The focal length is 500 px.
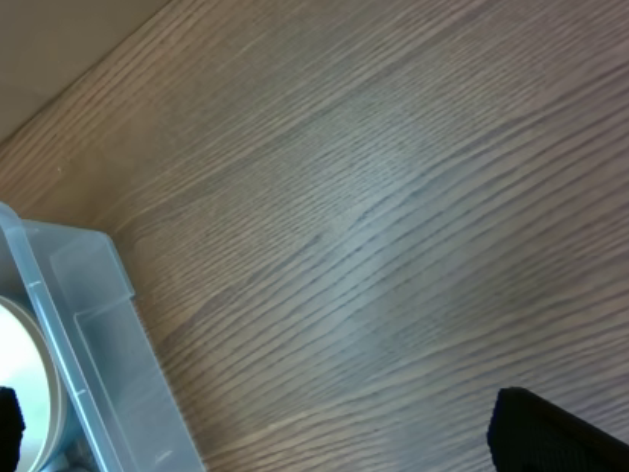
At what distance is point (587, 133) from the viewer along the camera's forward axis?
14.42 inches

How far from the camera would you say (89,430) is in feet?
1.002

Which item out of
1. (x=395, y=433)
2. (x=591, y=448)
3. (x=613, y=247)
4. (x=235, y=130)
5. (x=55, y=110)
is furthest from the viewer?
(x=55, y=110)

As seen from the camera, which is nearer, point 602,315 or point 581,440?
point 581,440

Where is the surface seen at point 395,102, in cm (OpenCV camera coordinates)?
(6.1, -10.3, 39.4)

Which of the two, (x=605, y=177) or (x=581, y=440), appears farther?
(x=605, y=177)

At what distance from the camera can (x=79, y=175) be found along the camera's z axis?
460 mm

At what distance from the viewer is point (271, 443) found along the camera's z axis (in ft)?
1.372

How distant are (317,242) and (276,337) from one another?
0.286 feet

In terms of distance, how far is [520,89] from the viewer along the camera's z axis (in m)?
0.375

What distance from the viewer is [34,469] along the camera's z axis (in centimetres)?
36.3

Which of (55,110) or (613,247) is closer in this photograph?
(613,247)

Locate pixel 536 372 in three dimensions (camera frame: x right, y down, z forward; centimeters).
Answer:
(15.6, 9.7, 37.4)

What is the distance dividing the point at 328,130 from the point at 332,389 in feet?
0.689

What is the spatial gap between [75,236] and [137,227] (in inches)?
2.22

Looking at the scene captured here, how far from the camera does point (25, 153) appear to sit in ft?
1.558

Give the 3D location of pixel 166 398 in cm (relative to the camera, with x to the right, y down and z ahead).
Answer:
(-13.5, 14.8, 43.7)

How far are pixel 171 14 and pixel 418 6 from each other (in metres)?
0.215

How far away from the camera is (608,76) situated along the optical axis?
14.30 inches

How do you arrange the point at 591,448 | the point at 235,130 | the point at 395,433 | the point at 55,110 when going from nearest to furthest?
the point at 591,448, the point at 395,433, the point at 235,130, the point at 55,110

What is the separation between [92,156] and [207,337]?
20.9 centimetres

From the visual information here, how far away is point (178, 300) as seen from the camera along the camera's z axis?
437 mm

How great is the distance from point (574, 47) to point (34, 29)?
0.406 meters
